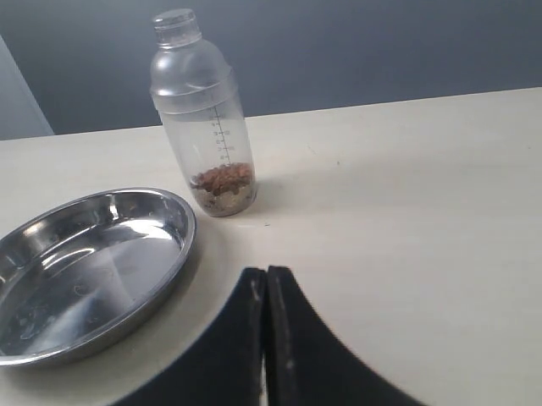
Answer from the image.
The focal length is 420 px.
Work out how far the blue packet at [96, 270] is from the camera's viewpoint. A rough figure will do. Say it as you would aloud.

Blue packet not found

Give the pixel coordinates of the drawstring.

Not in frame

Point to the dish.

[85, 271]

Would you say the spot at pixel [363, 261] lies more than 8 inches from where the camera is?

Yes

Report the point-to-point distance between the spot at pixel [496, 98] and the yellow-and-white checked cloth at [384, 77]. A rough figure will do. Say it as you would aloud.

Can't see any yellow-and-white checked cloth

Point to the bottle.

[202, 128]

